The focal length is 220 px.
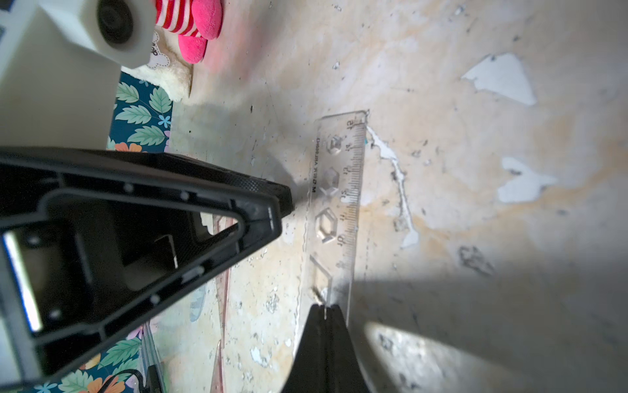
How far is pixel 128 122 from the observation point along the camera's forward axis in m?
0.541

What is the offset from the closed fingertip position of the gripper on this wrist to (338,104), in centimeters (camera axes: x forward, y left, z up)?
(0.7, -0.6, 8.8)

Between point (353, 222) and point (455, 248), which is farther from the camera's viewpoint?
point (353, 222)

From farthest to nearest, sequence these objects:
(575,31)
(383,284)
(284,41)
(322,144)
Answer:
(284,41) > (322,144) > (383,284) > (575,31)

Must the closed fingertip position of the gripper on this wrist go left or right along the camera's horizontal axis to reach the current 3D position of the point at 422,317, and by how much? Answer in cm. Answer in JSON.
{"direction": "right", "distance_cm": 3.0}

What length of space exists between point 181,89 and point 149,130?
0.291m

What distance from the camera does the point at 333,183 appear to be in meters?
0.100

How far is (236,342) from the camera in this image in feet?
0.517

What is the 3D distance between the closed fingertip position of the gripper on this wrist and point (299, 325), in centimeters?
2.2

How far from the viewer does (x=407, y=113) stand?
78 millimetres

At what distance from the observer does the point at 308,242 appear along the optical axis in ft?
0.359

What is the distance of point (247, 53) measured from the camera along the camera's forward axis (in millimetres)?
184

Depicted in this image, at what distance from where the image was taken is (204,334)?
21.0 cm

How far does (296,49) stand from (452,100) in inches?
3.87

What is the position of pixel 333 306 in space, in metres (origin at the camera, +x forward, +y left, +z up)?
(0.091, -0.004, -0.044)

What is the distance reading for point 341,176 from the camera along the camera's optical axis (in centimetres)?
9.7

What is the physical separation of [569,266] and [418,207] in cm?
3.5

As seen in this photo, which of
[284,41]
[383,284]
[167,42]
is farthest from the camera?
[167,42]

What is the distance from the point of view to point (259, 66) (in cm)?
16.4

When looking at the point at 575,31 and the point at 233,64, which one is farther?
the point at 233,64

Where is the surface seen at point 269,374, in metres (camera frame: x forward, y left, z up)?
(0.126, 0.031, -0.098)

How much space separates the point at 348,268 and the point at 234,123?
6.31 inches

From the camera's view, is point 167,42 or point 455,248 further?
point 167,42

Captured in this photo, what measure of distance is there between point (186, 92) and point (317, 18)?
1.084 feet

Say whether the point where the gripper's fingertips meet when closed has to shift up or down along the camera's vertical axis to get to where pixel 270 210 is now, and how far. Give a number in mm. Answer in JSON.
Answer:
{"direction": "up", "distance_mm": 44}

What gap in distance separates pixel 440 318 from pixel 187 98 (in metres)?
0.417

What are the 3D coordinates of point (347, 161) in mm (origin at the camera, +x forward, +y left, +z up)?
(95, -11, 12)
